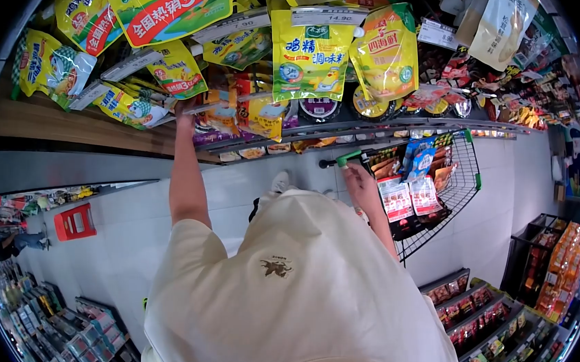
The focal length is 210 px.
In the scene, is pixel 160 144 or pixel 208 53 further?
pixel 160 144

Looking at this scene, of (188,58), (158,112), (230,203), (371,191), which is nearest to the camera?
(188,58)

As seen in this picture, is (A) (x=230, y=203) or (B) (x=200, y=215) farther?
(A) (x=230, y=203)

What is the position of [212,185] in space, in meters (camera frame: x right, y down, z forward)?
(-0.639, 0.029, 1.664)

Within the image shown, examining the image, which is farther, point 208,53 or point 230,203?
point 230,203

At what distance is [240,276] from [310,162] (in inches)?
59.68

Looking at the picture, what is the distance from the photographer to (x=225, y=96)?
20.73 inches

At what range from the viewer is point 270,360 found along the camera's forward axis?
123mm

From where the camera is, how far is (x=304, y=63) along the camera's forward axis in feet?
1.025

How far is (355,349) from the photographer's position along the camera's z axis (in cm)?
14.1

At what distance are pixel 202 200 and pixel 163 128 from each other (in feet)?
1.388

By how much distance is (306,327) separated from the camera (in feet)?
0.517

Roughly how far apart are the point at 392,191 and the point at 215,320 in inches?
40.14

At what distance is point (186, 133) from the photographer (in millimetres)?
510

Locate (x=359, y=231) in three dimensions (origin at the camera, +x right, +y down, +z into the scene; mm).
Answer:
(120, 87, 342)

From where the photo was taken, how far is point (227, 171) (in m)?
1.633

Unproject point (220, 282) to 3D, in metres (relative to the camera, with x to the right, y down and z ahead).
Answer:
(-0.072, 0.104, 0.192)

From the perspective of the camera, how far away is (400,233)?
911 mm

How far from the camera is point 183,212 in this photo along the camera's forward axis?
0.406 meters

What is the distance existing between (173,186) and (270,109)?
1.063ft

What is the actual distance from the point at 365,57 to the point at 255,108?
1.065ft

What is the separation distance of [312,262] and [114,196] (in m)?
2.433

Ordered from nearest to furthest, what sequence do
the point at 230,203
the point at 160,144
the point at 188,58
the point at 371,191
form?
the point at 188,58
the point at 371,191
the point at 160,144
the point at 230,203
